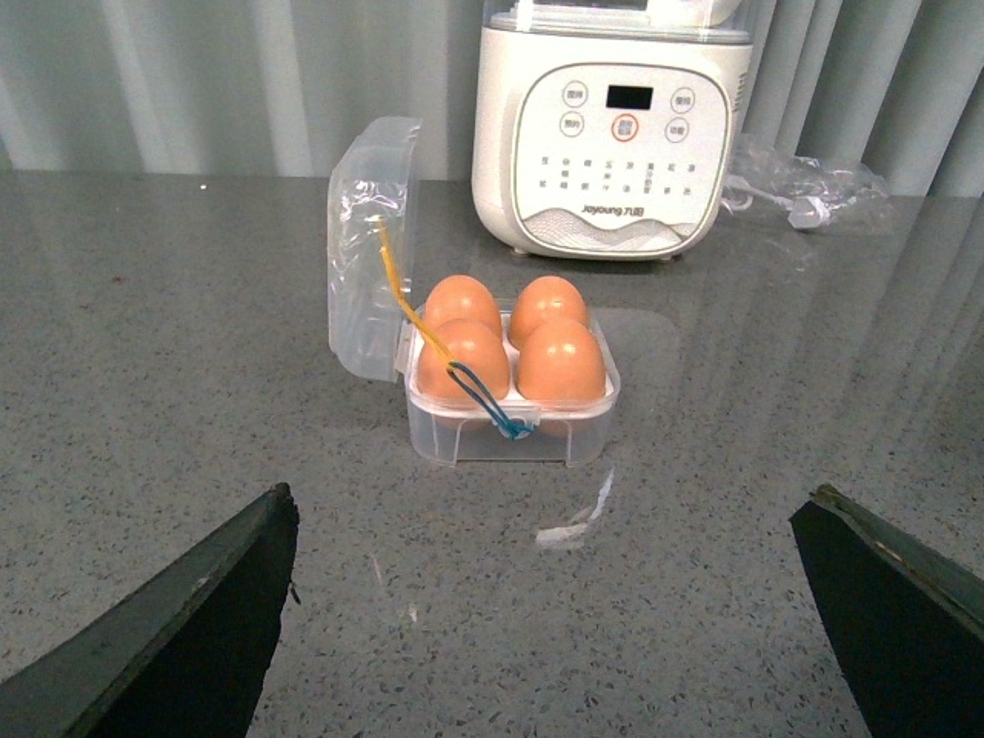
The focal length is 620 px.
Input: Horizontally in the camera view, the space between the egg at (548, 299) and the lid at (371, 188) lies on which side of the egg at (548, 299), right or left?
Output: Left.
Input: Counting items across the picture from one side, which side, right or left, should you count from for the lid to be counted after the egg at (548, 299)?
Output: Right.
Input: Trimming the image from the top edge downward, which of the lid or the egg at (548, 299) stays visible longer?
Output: The egg.
